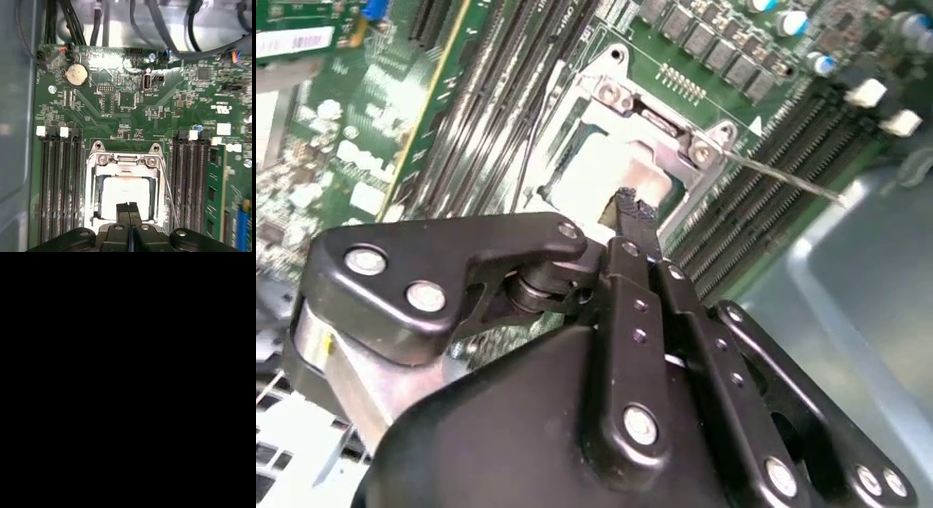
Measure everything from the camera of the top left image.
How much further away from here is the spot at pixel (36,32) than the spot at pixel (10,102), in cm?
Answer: I'd say 4.2 cm.
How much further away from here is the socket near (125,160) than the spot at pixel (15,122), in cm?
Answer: I'd say 3.3 cm.
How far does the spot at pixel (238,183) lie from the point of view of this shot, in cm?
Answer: The camera is 20.8 cm from the spot at pixel (238,183).
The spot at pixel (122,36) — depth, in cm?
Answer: The spot at pixel (122,36) sits about 21.7 cm away.
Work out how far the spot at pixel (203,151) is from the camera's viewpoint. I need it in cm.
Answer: 20.0 cm.
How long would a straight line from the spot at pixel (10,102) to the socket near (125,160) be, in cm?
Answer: It comes to 10.9 cm.
